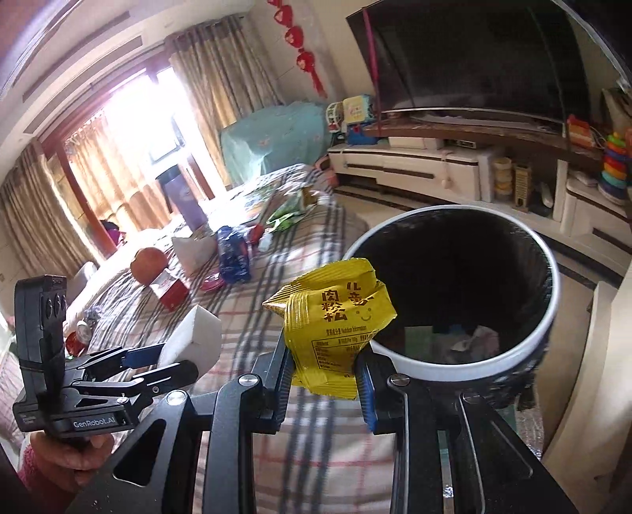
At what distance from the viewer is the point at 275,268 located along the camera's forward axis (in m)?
0.307

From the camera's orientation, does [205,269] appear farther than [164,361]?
Yes

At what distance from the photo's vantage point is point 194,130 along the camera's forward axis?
1.925 m

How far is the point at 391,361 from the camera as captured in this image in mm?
92

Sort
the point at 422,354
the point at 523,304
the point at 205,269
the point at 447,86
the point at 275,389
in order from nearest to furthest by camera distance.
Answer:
the point at 275,389 < the point at 523,304 < the point at 422,354 < the point at 205,269 < the point at 447,86

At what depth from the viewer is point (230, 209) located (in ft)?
1.692

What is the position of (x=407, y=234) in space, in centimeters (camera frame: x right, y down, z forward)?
(10.0, -4.3, 26.6)

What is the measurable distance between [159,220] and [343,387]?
4.065 meters

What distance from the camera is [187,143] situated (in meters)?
2.028

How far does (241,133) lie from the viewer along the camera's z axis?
1816 mm

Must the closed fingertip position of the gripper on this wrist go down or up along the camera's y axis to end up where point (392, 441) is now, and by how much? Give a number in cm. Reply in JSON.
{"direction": "down", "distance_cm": 7.7}

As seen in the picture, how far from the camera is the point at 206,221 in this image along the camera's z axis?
59.6 cm

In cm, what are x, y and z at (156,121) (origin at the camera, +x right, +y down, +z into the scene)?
(-243.2, -222.7, 245.9)

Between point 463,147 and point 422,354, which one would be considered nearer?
point 422,354

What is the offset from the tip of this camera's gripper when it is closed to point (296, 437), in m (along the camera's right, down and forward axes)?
(-0.018, 0.079, 0.011)

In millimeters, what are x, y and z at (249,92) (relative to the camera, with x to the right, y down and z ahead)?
(-763, -1913, 1993)

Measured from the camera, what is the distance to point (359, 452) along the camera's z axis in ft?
0.398

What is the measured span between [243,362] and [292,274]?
0.120 metres

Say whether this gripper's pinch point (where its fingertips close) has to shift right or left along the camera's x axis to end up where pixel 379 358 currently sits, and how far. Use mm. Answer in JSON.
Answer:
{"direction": "right", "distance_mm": 23}

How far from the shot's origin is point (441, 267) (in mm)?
276

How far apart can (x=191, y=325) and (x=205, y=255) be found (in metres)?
0.278

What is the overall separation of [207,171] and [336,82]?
1.599 metres

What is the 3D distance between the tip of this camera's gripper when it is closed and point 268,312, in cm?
13.8

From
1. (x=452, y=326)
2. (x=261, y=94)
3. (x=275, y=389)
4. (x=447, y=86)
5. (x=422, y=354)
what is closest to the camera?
(x=275, y=389)

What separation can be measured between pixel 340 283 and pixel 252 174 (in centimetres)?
193.3

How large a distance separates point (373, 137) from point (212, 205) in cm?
109.1

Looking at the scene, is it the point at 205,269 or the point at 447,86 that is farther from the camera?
the point at 447,86
